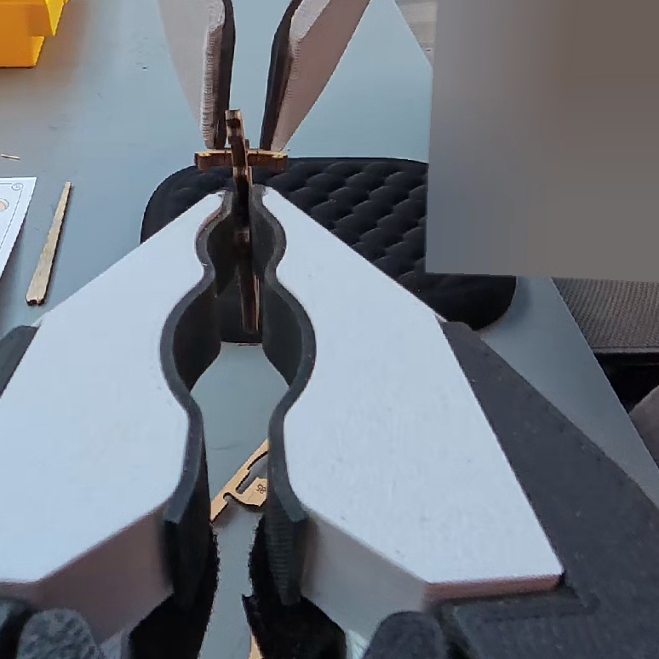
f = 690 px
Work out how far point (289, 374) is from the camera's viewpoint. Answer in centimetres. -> 10.9 centimetres
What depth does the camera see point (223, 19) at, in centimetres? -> 13.2 centimetres
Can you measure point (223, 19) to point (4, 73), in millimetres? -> 401 millimetres
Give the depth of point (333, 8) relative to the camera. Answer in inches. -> 5.4 inches
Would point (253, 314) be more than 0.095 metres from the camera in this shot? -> Yes
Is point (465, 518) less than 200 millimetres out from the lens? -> Yes
